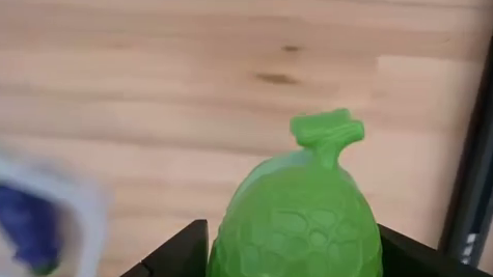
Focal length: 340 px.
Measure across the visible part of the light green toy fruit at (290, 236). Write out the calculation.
True span ≈ 4.3 cm
Endpoints: (217, 236), (379, 236)
Apparent span = 379 − 217 = 162 px
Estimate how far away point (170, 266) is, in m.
0.074
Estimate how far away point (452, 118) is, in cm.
23.2
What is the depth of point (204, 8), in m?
0.213
